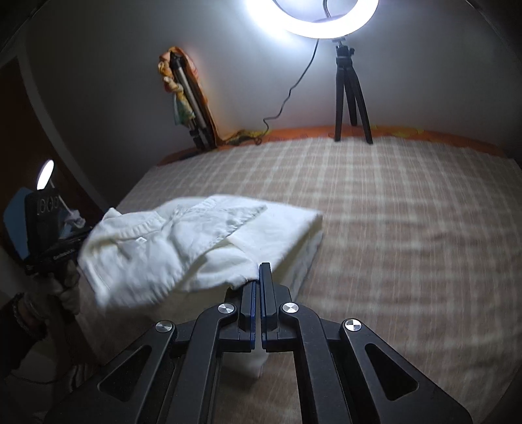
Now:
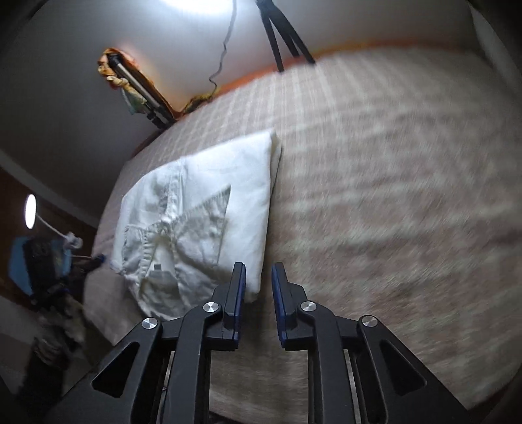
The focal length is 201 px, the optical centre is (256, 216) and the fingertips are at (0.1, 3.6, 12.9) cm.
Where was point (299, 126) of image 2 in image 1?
[344, 216]
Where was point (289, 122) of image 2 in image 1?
[335, 207]
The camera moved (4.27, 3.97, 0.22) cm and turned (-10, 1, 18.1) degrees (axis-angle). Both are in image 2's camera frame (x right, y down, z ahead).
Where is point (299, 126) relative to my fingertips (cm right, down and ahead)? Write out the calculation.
Match in image 1: (344, 216)
Lens distortion: too large to triangulate
Depth ≈ 23.6 cm
Right of the camera ≈ 5.4 cm
Down from the camera ≈ -11.5 cm
From the fingertips = (right, down, depth) - fingertips = (5.4, -11.5, 23.6) - (0.1, 3.6, 12.9) = (5.3, -15.1, 10.7) cm
Would closing now pinch that exact spot? no
